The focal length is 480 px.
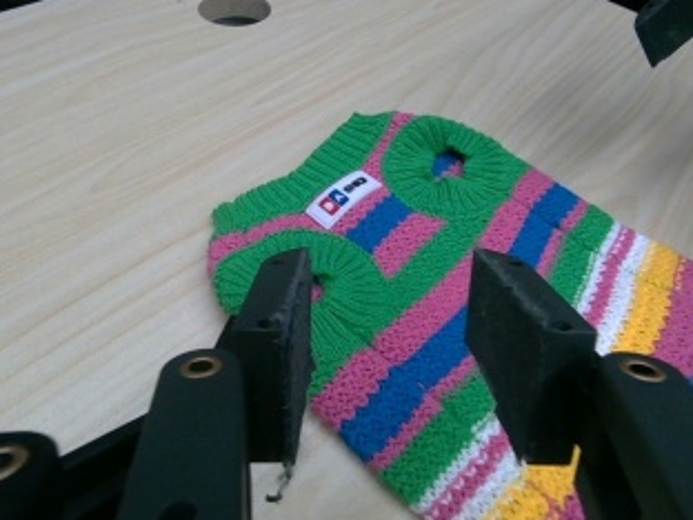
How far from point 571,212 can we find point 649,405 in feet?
0.592

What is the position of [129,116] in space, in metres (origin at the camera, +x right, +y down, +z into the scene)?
(-0.115, -0.076, 0.256)

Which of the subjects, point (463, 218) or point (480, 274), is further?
point (463, 218)

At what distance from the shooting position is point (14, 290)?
18.9 centimetres

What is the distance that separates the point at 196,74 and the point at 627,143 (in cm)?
25.4

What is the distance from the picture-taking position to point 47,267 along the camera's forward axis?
0.643 feet

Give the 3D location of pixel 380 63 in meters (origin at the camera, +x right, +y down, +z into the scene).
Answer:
(0.022, -0.125, 0.305)

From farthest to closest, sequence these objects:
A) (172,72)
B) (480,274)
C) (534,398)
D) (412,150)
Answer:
(172,72) > (412,150) > (480,274) > (534,398)

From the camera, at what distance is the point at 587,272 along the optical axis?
206 mm

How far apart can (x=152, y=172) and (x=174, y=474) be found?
8.12 inches

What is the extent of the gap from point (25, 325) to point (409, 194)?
0.166m

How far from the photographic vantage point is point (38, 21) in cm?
30.4

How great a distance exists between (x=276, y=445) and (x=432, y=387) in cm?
10.1

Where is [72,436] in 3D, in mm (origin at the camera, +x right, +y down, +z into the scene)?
(-90, 58, 158)

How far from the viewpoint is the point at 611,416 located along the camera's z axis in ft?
0.209

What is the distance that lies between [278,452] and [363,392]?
0.089 m

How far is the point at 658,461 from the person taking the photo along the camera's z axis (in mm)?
52

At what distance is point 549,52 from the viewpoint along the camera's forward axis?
33.0cm

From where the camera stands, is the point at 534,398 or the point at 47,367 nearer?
the point at 534,398

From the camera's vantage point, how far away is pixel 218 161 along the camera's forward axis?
0.240 metres

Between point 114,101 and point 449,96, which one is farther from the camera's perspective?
point 449,96

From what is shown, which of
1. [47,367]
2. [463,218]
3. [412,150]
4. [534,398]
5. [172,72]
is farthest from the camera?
[172,72]

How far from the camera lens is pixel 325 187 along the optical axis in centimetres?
22.1
